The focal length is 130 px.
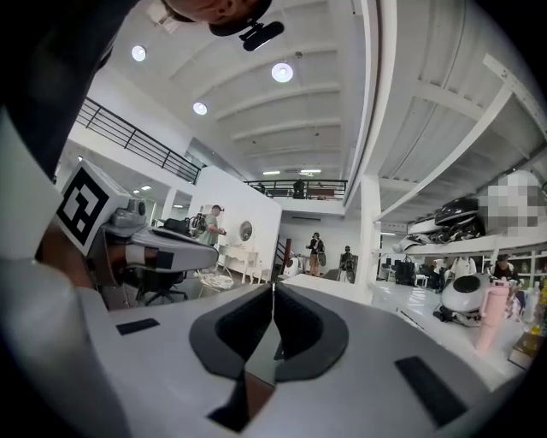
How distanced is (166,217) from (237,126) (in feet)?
16.412

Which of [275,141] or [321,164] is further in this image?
[321,164]

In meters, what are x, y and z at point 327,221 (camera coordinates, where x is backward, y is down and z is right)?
(-5.116, 0.077, 2.196)

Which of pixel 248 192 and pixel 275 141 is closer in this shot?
pixel 248 192

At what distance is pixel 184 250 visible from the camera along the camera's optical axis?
125mm

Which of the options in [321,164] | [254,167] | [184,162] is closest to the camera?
[184,162]

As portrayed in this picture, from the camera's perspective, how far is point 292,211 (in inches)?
194.14

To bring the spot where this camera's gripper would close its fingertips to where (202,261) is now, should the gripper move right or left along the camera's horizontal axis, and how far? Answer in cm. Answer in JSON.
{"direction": "left", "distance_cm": 8.4}

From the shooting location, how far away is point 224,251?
3.090 meters

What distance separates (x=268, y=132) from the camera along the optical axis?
535.1 centimetres

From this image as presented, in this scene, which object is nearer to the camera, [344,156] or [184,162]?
[184,162]

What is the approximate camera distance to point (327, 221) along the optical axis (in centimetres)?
512.3

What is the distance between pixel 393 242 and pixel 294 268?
5.400 m

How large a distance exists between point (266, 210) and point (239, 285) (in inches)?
75.00

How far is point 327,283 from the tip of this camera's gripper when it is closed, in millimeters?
1271

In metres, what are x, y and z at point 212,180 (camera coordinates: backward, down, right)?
(-4.342, -1.465, -2.278)

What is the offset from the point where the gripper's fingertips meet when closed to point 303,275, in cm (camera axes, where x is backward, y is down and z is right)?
(-127.4, 58.0, 33.8)

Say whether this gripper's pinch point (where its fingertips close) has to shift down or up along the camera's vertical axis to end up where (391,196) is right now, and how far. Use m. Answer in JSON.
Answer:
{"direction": "up", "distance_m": 0.648}

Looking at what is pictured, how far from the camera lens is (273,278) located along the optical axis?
3217 mm

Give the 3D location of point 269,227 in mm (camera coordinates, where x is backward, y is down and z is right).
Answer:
(-3234, 177, -127)

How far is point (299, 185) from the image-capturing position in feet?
16.559

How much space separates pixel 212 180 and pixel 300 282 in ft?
14.942

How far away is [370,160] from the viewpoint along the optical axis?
4.739 ft

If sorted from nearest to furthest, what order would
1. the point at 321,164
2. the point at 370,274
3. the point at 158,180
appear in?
the point at 370,274 < the point at 158,180 < the point at 321,164

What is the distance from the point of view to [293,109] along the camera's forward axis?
160.57 inches

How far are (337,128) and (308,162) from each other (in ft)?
8.388

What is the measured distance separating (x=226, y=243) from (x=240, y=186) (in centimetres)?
174.5
